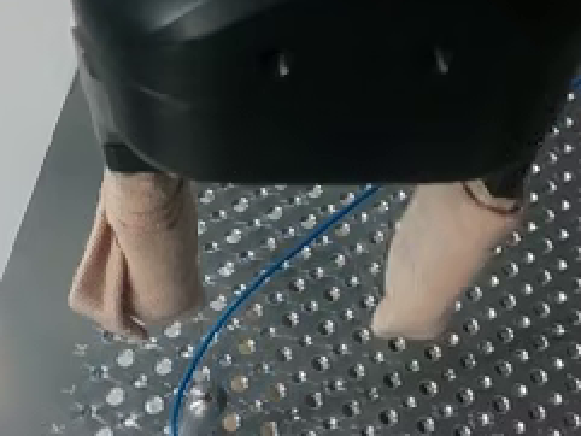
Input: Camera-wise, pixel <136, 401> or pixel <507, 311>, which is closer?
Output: pixel <136, 401>
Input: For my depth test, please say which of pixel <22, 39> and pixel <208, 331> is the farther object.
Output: pixel <22, 39>
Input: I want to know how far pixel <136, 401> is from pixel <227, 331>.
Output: 5.9 centimetres
